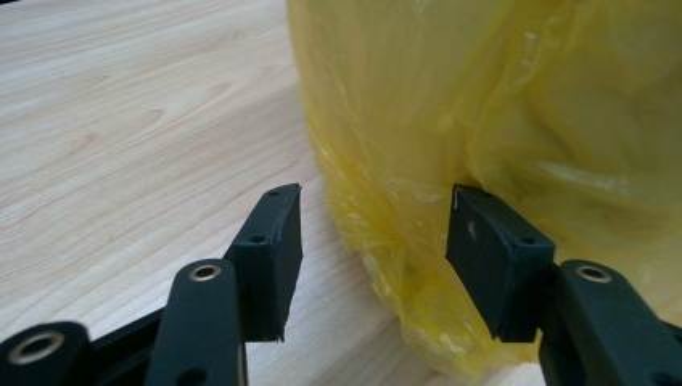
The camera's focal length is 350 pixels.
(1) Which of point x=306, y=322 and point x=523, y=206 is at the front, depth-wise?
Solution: point x=523, y=206
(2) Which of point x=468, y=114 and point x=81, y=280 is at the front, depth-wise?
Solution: point x=468, y=114
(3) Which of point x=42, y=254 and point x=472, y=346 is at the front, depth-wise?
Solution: point x=472, y=346
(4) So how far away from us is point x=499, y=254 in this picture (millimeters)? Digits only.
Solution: 75
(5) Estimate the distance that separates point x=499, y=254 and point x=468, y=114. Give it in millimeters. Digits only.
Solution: 48
